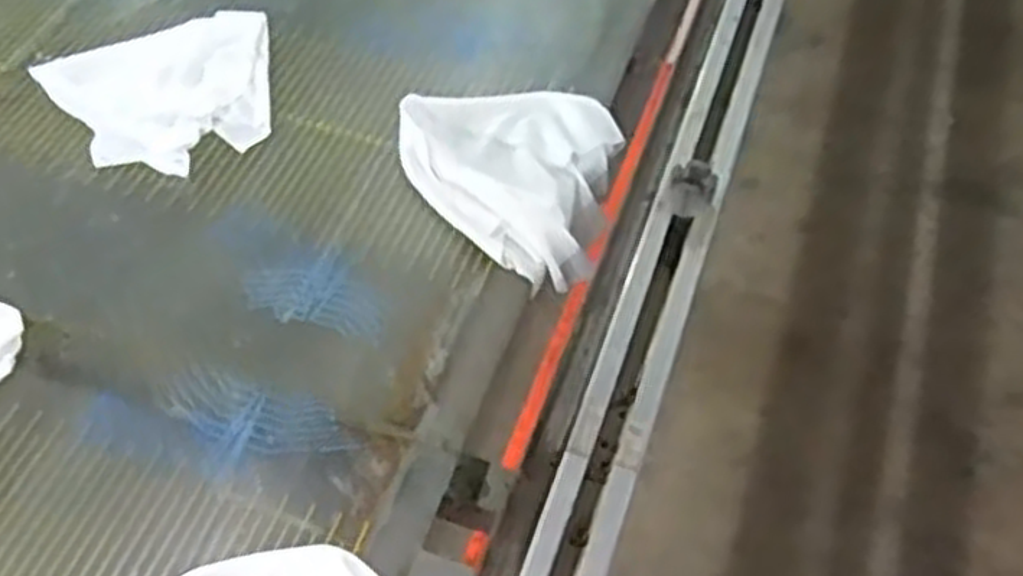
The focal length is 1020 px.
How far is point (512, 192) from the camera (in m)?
0.852
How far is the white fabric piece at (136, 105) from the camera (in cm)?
94.1
